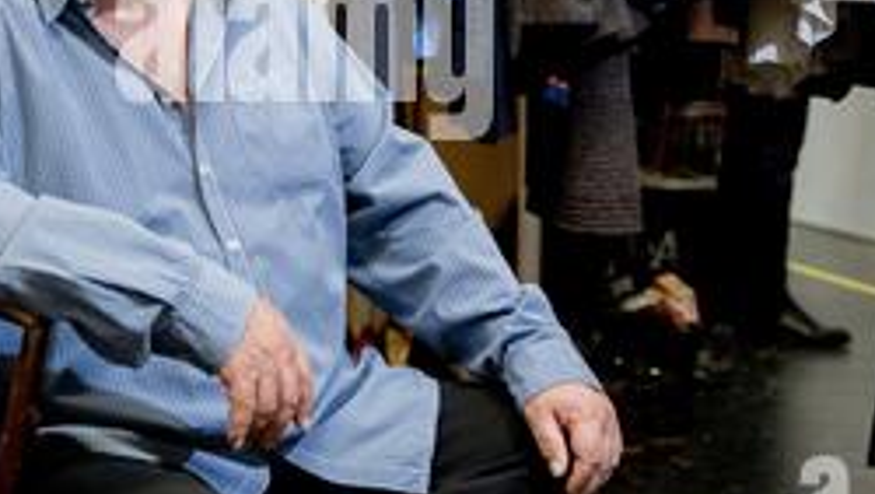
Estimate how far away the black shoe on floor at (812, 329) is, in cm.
393.2
